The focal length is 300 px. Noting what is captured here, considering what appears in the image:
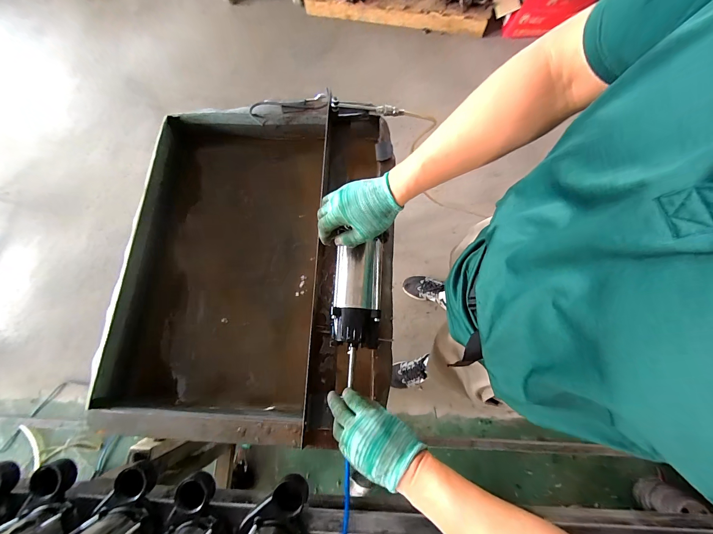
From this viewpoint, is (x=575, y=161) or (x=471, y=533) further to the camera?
(x=471, y=533)

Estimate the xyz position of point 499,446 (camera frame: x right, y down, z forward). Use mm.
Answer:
(503, 632, 1062)

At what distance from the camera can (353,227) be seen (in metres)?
0.464

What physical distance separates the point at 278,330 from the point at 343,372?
7.66 inches

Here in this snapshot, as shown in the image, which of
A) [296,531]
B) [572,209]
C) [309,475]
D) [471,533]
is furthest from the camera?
[309,475]

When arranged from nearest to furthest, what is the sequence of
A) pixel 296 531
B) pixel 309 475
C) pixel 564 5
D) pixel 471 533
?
pixel 471 533, pixel 296 531, pixel 309 475, pixel 564 5

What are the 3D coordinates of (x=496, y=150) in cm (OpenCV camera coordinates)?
(18.3, -15.4, 39.6)

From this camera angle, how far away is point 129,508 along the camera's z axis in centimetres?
50.9

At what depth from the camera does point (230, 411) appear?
2.072ft

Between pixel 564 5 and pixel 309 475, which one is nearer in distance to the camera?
pixel 309 475

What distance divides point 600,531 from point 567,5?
85.02 inches

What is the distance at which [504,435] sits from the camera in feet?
3.891

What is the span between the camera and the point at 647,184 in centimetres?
18.1

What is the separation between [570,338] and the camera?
10.50 inches

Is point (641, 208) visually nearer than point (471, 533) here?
Yes

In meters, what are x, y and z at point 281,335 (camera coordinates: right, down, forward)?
(-0.183, 0.169, 0.739)

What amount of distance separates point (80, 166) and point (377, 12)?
181.0 centimetres

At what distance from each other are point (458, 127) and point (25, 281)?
79.93 inches

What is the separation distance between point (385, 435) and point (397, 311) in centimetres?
97.8

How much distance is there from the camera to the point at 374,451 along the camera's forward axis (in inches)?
16.29

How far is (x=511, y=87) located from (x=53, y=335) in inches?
79.08

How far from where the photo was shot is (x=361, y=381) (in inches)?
25.55

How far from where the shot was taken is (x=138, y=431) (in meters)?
0.567
